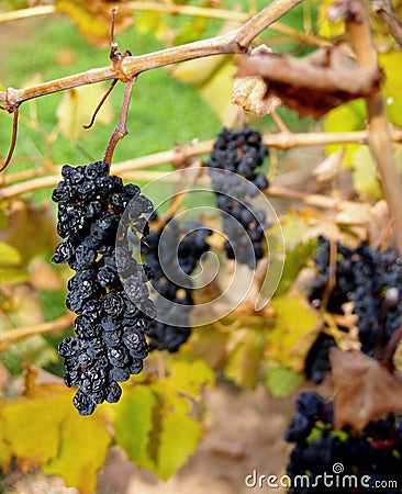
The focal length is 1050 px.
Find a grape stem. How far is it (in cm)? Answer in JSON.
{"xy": [121, 123], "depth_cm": 69.6}
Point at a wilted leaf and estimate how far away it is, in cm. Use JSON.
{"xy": [312, 79], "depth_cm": 61.3}
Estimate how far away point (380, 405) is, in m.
0.819
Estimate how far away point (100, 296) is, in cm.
72.5
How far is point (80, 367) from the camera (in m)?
0.724
